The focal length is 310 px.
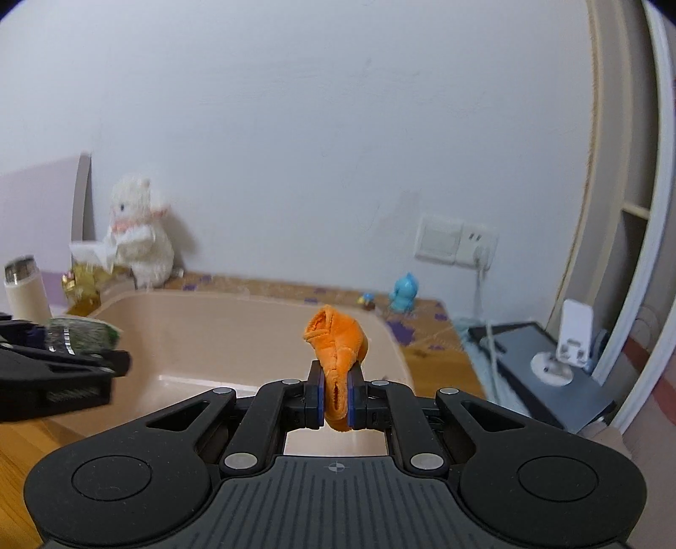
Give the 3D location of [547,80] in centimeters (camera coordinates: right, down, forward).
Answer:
(45.0, -45.7, 43.3)

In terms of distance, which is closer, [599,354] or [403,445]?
[403,445]

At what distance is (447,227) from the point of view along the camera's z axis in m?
0.594

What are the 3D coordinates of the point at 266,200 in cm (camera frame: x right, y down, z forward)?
(-13.5, -18.8, 59.3)

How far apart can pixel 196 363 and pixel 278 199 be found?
0.369 m

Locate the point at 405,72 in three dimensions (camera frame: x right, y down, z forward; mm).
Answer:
(131, -417, 471)

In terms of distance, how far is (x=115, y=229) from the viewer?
1.656 feet

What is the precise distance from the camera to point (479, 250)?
0.607m

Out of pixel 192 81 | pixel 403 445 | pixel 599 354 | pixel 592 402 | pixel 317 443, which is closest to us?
pixel 403 445

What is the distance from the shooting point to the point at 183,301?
0.314 meters

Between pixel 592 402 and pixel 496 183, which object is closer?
pixel 592 402

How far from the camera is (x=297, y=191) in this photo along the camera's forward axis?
1.915 ft

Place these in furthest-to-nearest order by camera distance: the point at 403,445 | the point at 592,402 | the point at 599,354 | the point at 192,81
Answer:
1. the point at 599,354
2. the point at 192,81
3. the point at 592,402
4. the point at 403,445

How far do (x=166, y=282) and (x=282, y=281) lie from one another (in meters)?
0.255

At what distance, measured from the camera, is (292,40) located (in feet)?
1.474

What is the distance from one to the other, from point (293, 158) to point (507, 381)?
22.70 inches

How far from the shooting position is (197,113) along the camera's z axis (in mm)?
514

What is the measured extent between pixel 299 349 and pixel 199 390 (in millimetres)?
135

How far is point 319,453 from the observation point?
0.285 m

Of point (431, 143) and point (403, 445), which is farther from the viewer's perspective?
point (431, 143)

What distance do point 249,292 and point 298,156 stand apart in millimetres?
280

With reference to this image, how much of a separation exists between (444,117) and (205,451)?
24.66 inches

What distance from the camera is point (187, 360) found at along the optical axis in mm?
342
